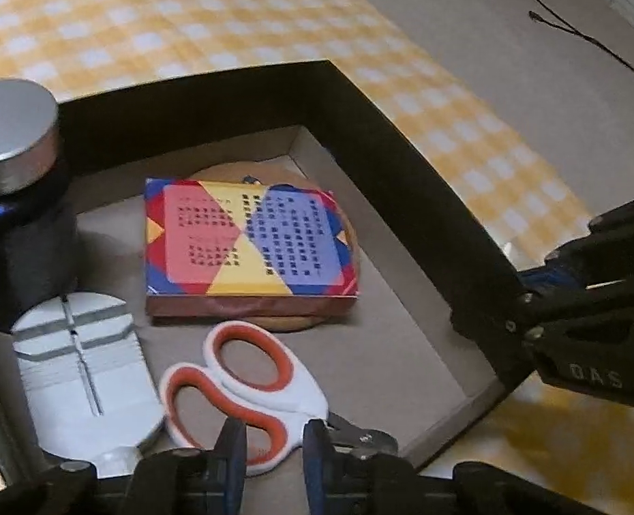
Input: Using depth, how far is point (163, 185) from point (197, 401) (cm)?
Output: 9.4 centimeters.
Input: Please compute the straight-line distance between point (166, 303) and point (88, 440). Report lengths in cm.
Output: 6.1 centimeters.
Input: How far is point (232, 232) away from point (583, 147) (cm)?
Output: 43.6 centimeters.
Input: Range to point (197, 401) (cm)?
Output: 19.3 centimeters.
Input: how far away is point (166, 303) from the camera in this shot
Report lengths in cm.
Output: 19.3 centimeters.
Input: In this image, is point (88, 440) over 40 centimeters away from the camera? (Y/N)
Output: N.
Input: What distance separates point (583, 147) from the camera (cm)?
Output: 48.6 centimeters.
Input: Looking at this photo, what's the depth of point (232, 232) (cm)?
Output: 21.2 centimeters.
